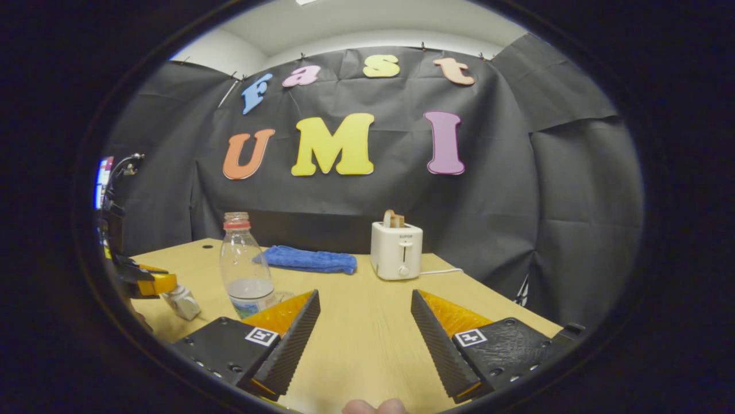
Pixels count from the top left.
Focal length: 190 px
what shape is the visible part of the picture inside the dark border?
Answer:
it's a rounded oval, like looking through a fisheye lens.
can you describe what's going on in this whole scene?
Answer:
a two-jawed gripper is reaching over a light wooden table that has a clear plastic bottle, a folded blue cloth and a white toaster with bread sticking out. behind it hangs a black cloth backdrop with colorful letters spelling "fast umi".
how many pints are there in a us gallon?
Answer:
there are 8 pints in a us gallon.
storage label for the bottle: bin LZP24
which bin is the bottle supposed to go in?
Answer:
the bottle should go in bin LZP24.
In this picture, how far from the camera is the point at x=423, y=111? (in mm)
Answer:
around 677 mm
Is the gap between the camera and the point at x=436, y=99 smaller than 300 mm?
Answer:
no
Tell me if the point at x=228, y=287 is farther away than the point at x=406, y=134.
Answer:
no
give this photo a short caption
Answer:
gripper's view of a tabletop with a toaster
The point at x=412, y=275 vs the table located at x=367, y=345: is the first one farther from the camera?
Answer:
yes
